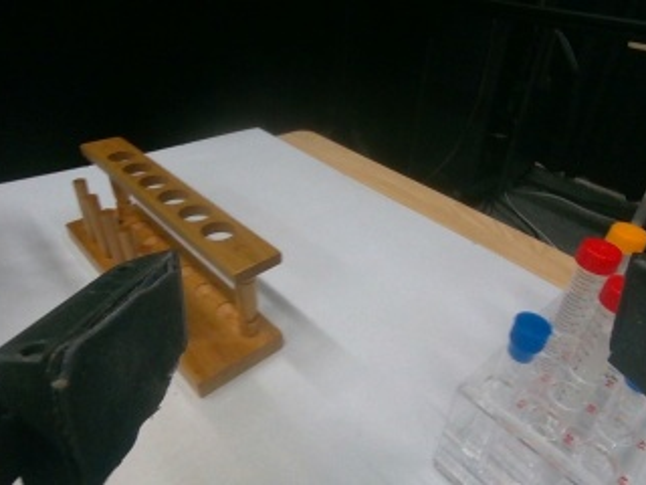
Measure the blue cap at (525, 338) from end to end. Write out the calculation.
True size ≈ 2.1 cm
Opposite edges: (516, 357), (537, 316)
Size in the image = sqrt((537 - 516)^2 + (357 - 316)^2) = 46 px
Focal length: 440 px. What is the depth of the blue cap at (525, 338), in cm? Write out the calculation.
Depth = focal length * true size / size in the image = 440 * 2.1 / 46 = 20.1 cm
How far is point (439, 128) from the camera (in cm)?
158.3
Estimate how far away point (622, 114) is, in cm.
187.6
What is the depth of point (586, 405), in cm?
21.8
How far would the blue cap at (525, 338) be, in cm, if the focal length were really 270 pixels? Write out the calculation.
Depth = focal length * true size / size in the image = 270 * 2.1 / 46 = 12.3 cm
